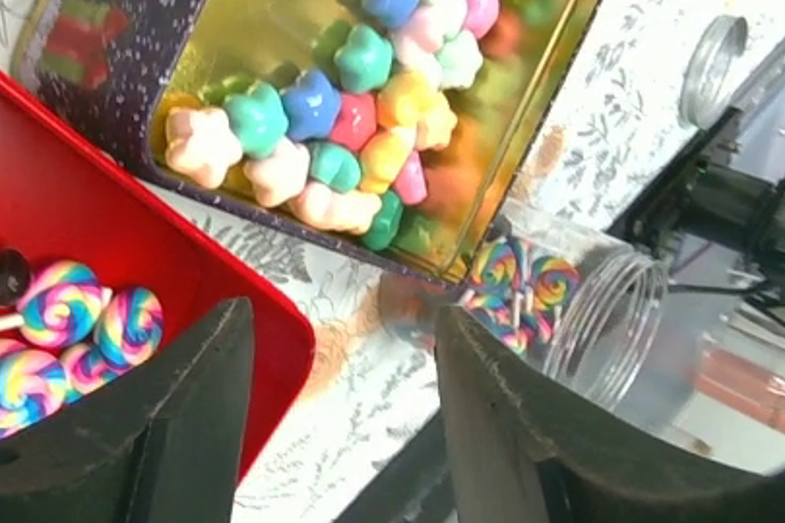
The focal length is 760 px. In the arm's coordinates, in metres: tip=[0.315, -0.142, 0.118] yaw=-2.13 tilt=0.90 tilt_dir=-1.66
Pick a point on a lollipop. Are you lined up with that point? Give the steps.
Lollipop: pixel (128, 326)
Going straight down, the gripper lands at: (75, 173)
Offset right in the image ~ 0.002 m
Offset up in the image ~ -0.049 m
Image right, in the arm's axes = (cos(yaw), sin(yaw)) = (cos(-2.13), sin(-2.13)) = (-0.531, -0.848)
Image up, in the arm's axes = (-sin(yaw), cos(yaw)) = (0.848, -0.531)
Move = offset right * image right + offset up * image up = 0.002 * (-0.531, -0.848) + (-0.049) * (0.848, -0.531) = (-0.043, 0.024) m
Target = tip + move = (0.315, -0.142) + (-0.043, 0.024) = (0.272, -0.118) m
Distance to move = sqrt((-0.043)**2 + 0.024**2) = 0.049 m
Lined up (within 0.02 m)? 0.049 >= 0.02, so no
